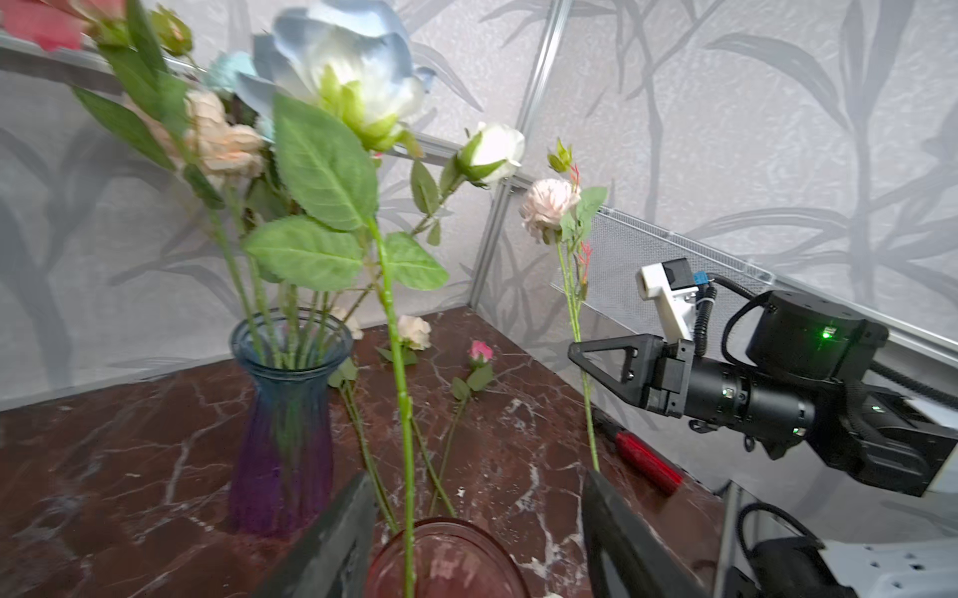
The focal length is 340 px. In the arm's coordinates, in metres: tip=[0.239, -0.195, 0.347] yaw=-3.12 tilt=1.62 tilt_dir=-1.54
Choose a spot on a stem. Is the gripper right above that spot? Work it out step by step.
Stem: pixel (437, 480)
Spot straight below the gripper: below the image
Offset right in the image ≈ 0.043 m
Offset up in the image ≈ 0.277 m
Image right, in the arm's axes = (cos(yaw), sin(yaw)) = (cos(-3.12), sin(-3.12)) = (-1.000, -0.022)
Image up, in the arm's axes = (-sin(yaw), cos(yaw)) = (0.022, -1.000)
Move = offset right × image right + offset up × image up = 0.043 × (-1.000, -0.022) + 0.277 × (0.022, -1.000) = (-0.037, -0.278) m
Target = tip + move = (0.239, -0.195) + (-0.037, -0.278) = (0.202, -0.473) m
Distance to move = √((-0.037)² + (-0.278)²) = 0.280 m
Lined up (within 0.02 m)? 0.280 ≥ 0.02, so no
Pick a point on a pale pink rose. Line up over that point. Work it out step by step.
Pale pink rose: pixel (550, 196)
Spot straight below the gripper: below the image
Offset right in the image ≈ 0.074 m
Offset up in the image ≈ 0.314 m
Image right, in the arm's axes = (cos(yaw), sin(yaw)) = (cos(-3.12), sin(-3.12)) = (-1.000, -0.022)
Image up, in the arm's axes = (-sin(yaw), cos(yaw)) = (0.022, -1.000)
Move = offset right × image right + offset up × image up = 0.074 × (-1.000, -0.022) + 0.314 × (0.022, -1.000) = (-0.067, -0.316) m
Target = tip + move = (0.239, -0.195) + (-0.067, -0.316) = (0.172, -0.511) m
Distance to move = √((-0.067)² + (-0.316)²) = 0.323 m
Lined up before the move (within 0.02 m)? 0.323 ≥ 0.02, so no
